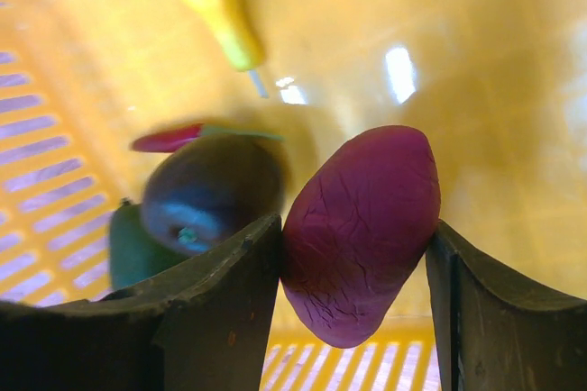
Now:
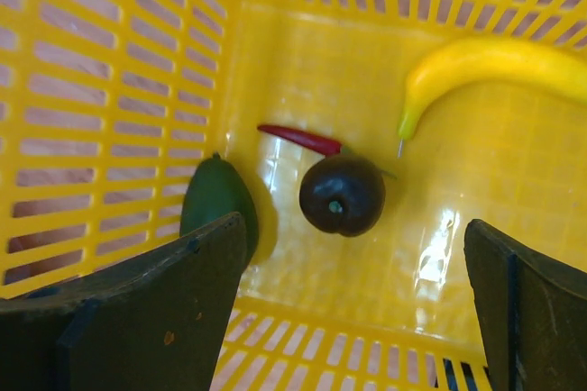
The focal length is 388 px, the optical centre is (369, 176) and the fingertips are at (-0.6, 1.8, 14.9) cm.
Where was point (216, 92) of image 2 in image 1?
[77, 143]
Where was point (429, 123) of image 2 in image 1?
[269, 17]
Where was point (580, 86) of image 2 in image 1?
out of view
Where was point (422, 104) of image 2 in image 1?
[219, 7]
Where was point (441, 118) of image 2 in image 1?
out of view
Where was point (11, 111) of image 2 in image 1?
out of view
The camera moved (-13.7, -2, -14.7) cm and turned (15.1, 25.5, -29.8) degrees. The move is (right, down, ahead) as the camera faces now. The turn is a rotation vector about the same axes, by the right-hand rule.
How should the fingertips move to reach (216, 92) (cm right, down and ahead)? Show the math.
Match in image 1: (77, 143)
Lens distortion: small
With the camera's turn undone = (77, 143) rotated by (-15.1, -25.5, 29.8) degrees = (-244, -29)
Disparity in x = -244 − 216 = -460 px
Pixels from centre = -244 − 369 = -613 px
Depth = (focal length × move right − pixels from centre × move ahead) ÷ disparity = (388 × (-13.7) − (-613) × (-14.7)) ÷ (-460) = (-5315.6 − 9011.1) ÷ (-460) = -14326.7 ÷ (-460) = 31.1 cm
Right of the camera = (x − centre x) × depth ÷ focal length = (216 − 369) × 31.1 ÷ 388 = -12.3 cm
Down from the camera = (y − centre y) × depth ÷ focal length = (92 − 176) × 31.1 ÷ 388 = -6.7 cm
From the fingertips = (right, down, depth) − fingertips = (-12.3, -6.7, 31.1) − (-0.6, 1.8, 14.9) = (-11.7, -8.5, 16.2) cm
If I closed now, would that point be between the fingertips? no
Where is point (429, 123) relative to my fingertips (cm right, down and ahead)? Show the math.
Match in image 1: (269, 17)
Lens distortion: small
With the camera's turn undone = (269, 17) rotated by (-15.1, -25.5, 29.8) degrees = (160, 30)
Disparity in x = 160 − 429 = -269 px
Pixels from centre = 160 − 369 = -209 px
Depth = (focal length × move right − pixels from centre × move ahead) ÷ disparity = (388 × (-13.7) − (-209) × (-14.7)) ÷ (-269) = (-5315.6 − 3072.3) ÷ (-269) = -8387.9 ÷ (-269) = 31.2 cm
Right of the camera = (x − centre x) × depth ÷ focal length = (429 − 369) × 31.2 ÷ 388 = 4.8 cm
Down from the camera = (y − centre y) × depth ÷ focal length = (123 − 176) × 31.2 ÷ 388 = -4.3 cm
From the fingertips = (right, down, depth) − fingertips = (4.8, -4.3, 31.2) − (-0.6, 1.8, 14.9) = (5.4, -6.1, 16.3) cm
If I closed now, would that point be between the fingertips? no
